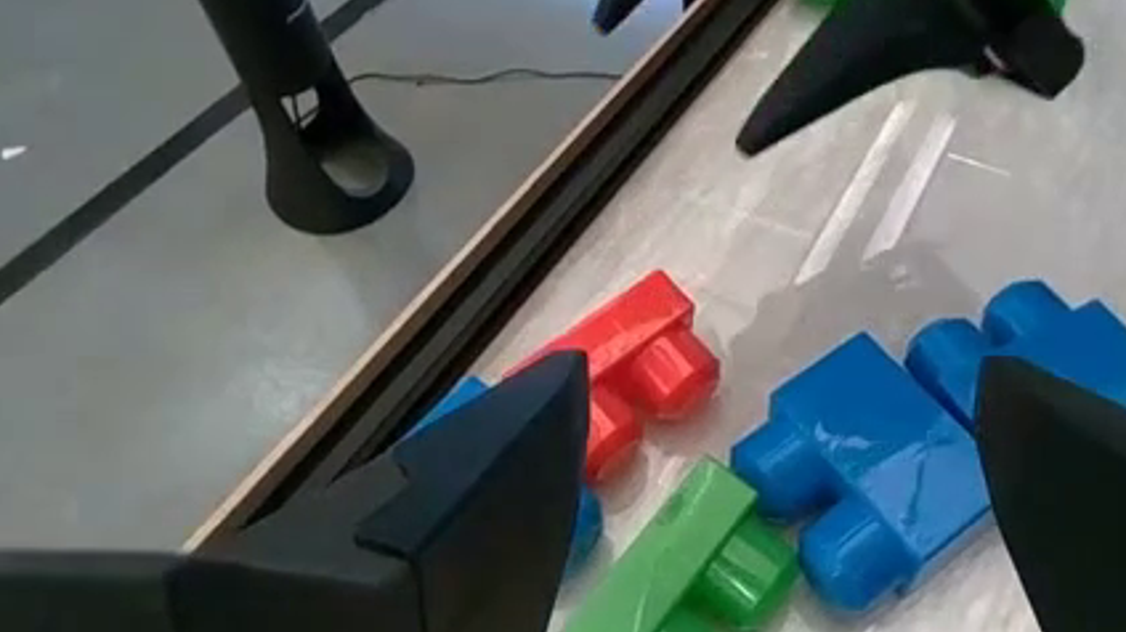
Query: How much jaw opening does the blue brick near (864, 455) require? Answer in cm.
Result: 5.3 cm.
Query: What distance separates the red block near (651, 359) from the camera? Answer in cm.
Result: 27.2 cm.
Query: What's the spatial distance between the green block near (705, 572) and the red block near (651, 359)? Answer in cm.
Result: 6.9 cm.
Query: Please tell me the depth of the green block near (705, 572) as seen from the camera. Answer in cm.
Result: 22.7 cm.
